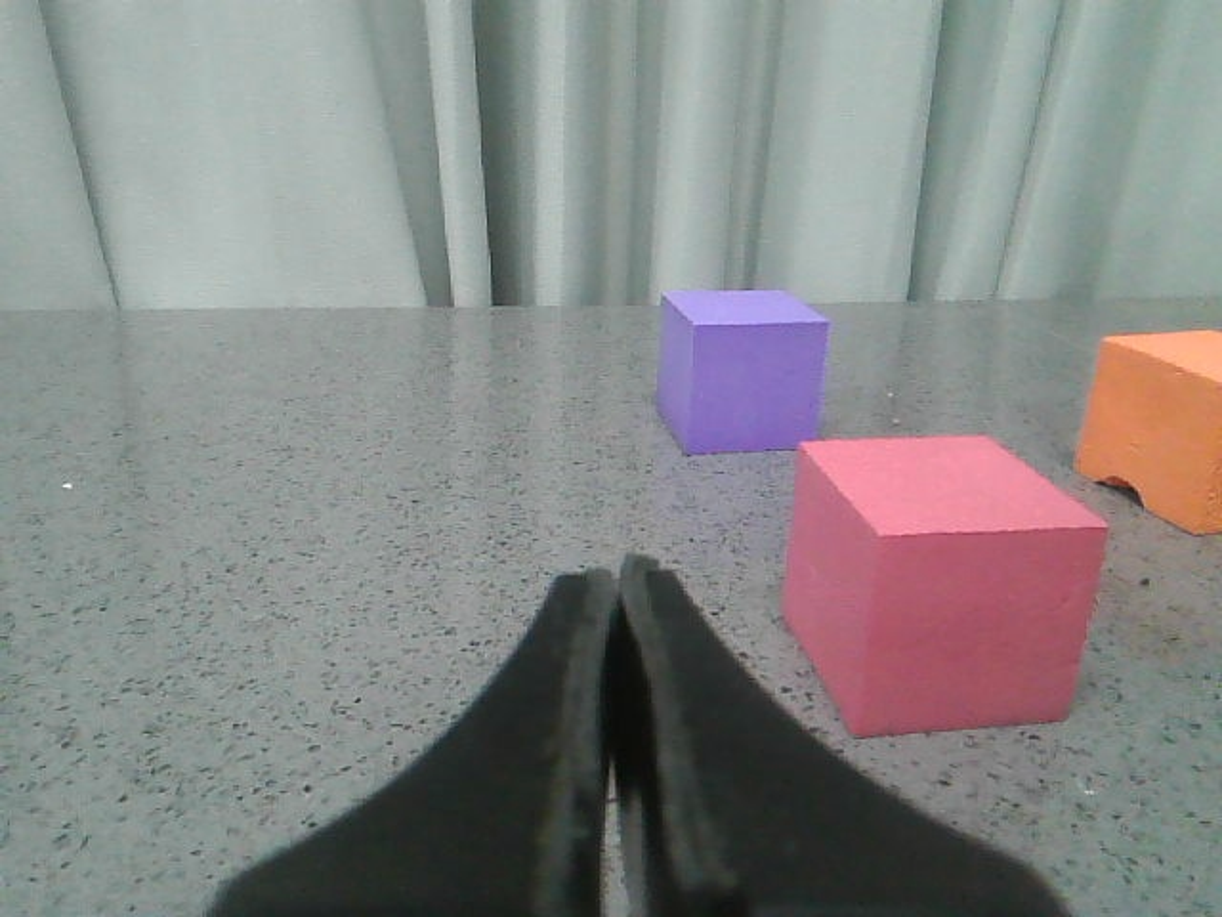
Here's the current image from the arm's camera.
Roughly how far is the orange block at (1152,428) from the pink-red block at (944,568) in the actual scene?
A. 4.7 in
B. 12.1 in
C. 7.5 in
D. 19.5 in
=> C
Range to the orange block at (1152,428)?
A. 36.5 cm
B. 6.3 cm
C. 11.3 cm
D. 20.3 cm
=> A
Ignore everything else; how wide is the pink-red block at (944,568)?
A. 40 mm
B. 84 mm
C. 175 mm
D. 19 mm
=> B
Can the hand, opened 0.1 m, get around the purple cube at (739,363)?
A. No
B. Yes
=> B
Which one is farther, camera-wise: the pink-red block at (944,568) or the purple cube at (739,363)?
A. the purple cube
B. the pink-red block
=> A
